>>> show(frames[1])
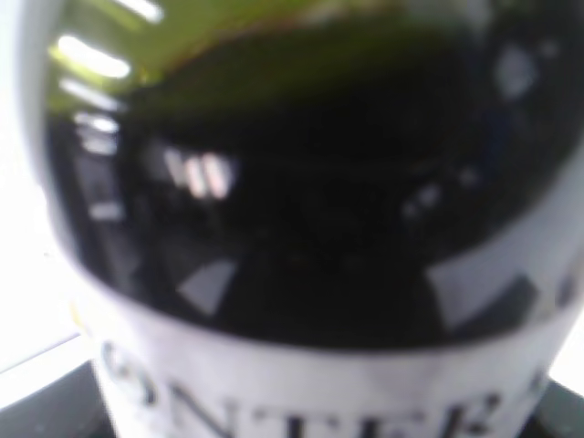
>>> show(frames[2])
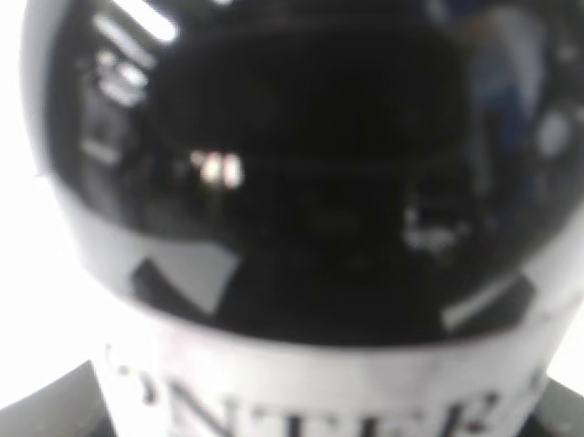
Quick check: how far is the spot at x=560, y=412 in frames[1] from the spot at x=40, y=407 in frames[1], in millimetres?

78

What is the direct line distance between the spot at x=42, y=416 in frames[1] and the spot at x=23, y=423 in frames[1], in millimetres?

3

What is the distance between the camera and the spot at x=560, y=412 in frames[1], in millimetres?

67

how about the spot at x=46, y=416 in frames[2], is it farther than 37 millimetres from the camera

yes

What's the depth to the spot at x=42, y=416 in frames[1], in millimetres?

66

